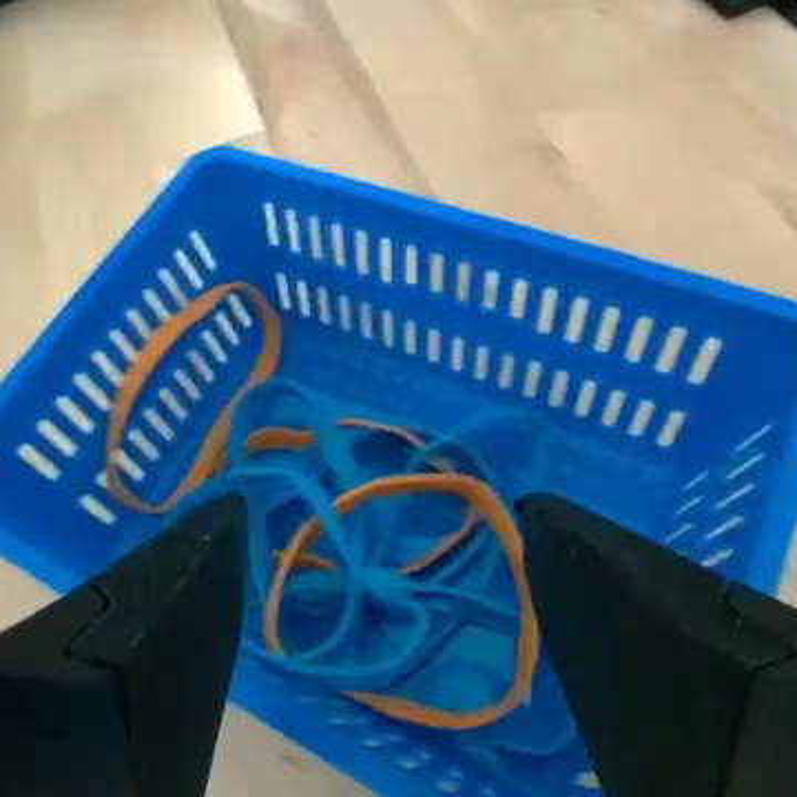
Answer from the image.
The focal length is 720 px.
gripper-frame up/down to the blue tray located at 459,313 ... 1.5 cm up
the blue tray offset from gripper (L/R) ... 2.4 cm right
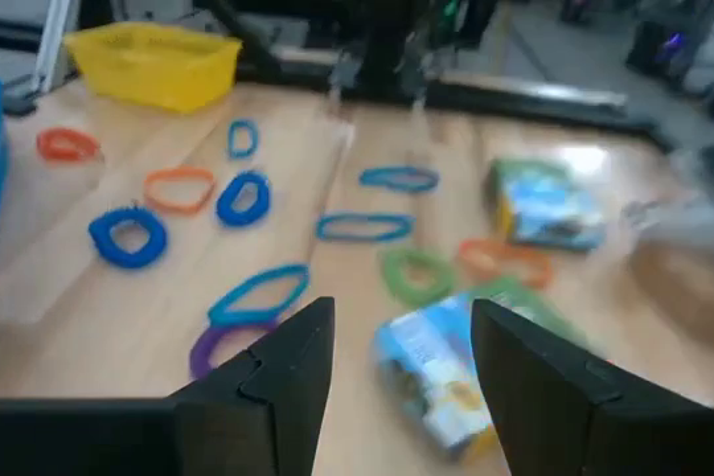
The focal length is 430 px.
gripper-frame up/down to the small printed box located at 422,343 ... 7.3 cm down
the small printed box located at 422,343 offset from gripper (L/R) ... 1.6 cm right
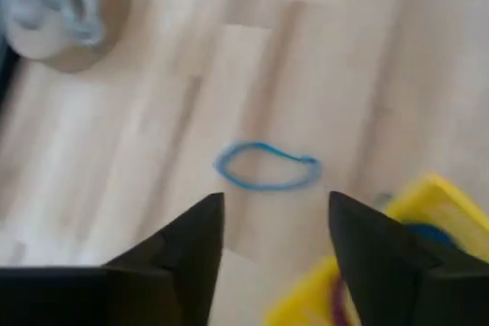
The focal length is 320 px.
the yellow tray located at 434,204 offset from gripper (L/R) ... 8.3 cm right
